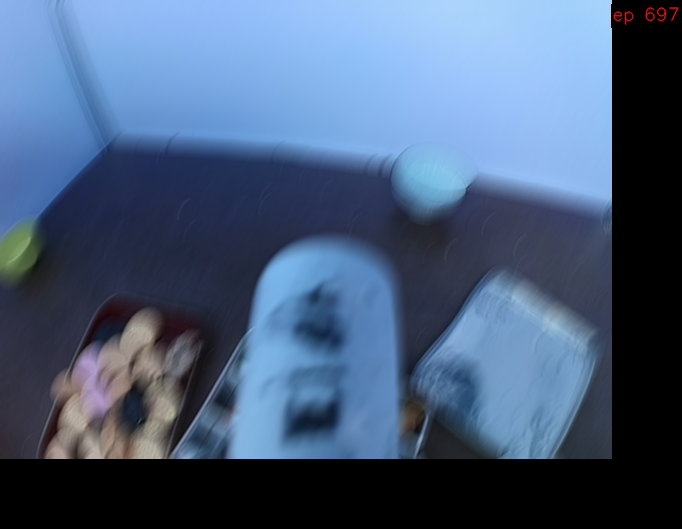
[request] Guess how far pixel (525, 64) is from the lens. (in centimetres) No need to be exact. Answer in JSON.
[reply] {"answer_cm": 36}
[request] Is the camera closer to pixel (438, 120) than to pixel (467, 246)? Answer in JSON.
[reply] {"answer": false}
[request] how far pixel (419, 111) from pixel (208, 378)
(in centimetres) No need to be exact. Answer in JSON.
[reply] {"answer_cm": 48}
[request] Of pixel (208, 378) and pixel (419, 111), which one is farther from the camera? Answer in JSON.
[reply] {"answer": "pixel (419, 111)"}
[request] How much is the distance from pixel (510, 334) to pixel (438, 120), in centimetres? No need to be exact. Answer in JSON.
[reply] {"answer_cm": 34}
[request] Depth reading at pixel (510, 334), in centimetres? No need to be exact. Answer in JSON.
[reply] {"answer_cm": 31}
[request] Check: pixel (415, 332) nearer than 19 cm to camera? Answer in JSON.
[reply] {"answer": false}
